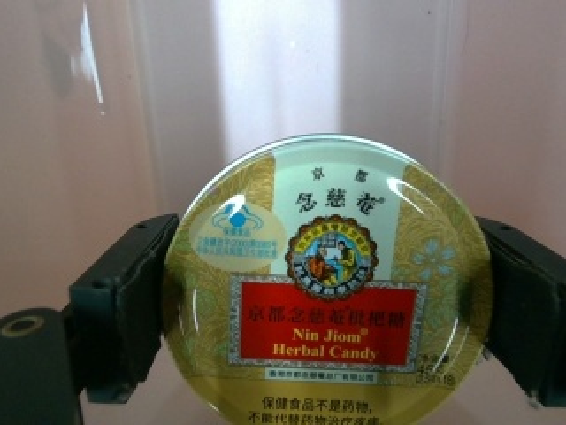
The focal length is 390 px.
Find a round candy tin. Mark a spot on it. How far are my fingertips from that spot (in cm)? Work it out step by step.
Where the fingertips would meet: at (312, 234), depth ~ 11.2 cm
Round candy tin: at (328, 291), depth ~ 6.7 cm
Ahead = object depth - fingertip depth = 6.7 - 11.2 = -4.5 cm
Right of the fingertips ~ -0.1 cm
Down from the fingertips ~ 0.7 cm
Straight-line distance = sqrt(ahead**2 + right**2 + down**2) = sqrt((-4.5)**2 + (-0.1)**2 + 0.7**2) = 4.6 cm
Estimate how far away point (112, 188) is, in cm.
19.3
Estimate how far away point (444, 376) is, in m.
0.07
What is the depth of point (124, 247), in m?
0.08
